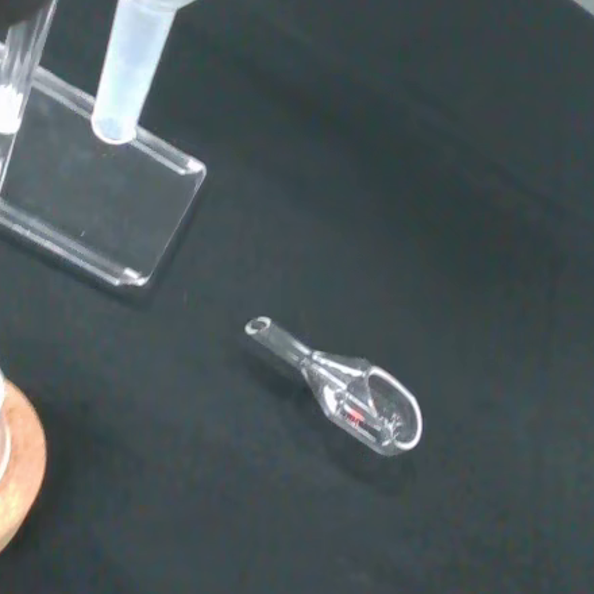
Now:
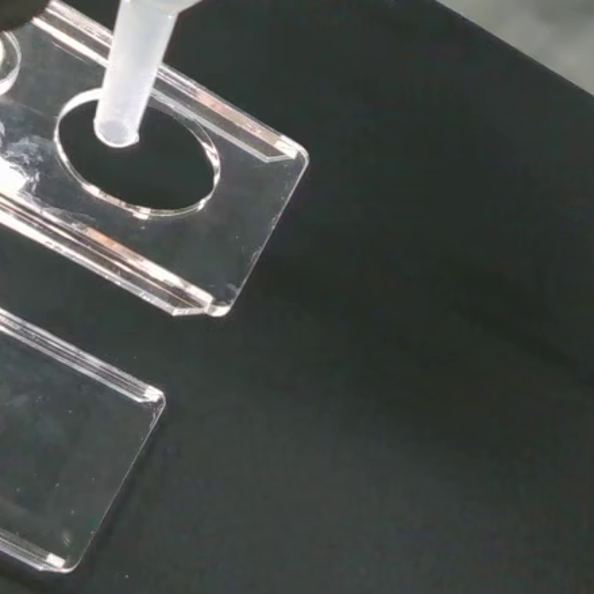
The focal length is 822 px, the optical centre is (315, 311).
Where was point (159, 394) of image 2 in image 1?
[200, 167]
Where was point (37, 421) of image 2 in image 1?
[103, 174]
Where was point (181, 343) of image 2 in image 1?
[214, 132]
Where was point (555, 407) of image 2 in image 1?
[523, 220]
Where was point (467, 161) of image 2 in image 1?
[446, 21]
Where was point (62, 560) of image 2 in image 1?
[137, 273]
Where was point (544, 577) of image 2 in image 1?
[515, 340]
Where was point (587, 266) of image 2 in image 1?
[549, 118]
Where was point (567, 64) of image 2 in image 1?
out of view
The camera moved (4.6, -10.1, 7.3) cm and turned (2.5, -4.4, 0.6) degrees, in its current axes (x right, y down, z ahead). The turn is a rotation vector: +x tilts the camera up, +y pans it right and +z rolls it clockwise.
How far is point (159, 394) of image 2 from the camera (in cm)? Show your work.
In image 1: (200, 167)
Lens distortion: small
Without the rotation = (200, 167) rotated by (-2.5, 4.4, -0.6) degrees = (263, 206)
Parallax in y = 206 - 394 = -188 px
Pixels from centre = 206 - 311 = -105 px
Depth = (focal length × move down - pixels from centre × move ahead) / parallax = (822 × (-10.1) - (-105) × 7.3) / (-188) = (-8302.2 - (-766.5)) / (-188) = -7535.7 / (-188) = 40.1 cm
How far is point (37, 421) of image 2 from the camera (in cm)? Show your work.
In image 1: (103, 174)
Lens distortion: small
Without the rotation = (103, 174) rotated by (-2.5, 4.4, -0.6) degrees = (169, 214)
Parallax in y = 214 - 421 = -207 px
Pixels from centre = 214 - 311 = -97 px
Depth = (focal length × move down - pixels from centre × move ahead) / parallax = (822 × (-10.1) - (-97) × 7.3) / (-207) = (-8302.2 - (-708.1)) / (-207) = -7594.1 / (-207) = 36.7 cm
